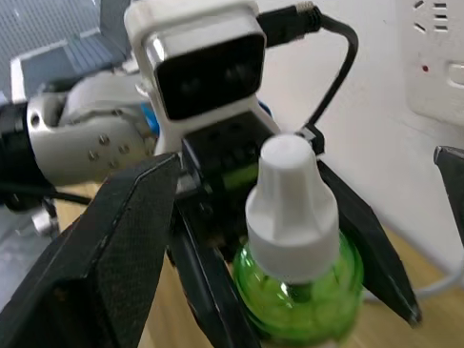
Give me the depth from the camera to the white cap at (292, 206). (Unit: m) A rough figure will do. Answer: 0.10 m
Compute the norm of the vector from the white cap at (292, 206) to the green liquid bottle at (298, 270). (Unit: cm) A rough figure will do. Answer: 2 cm
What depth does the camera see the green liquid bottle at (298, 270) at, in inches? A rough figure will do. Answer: 4 in
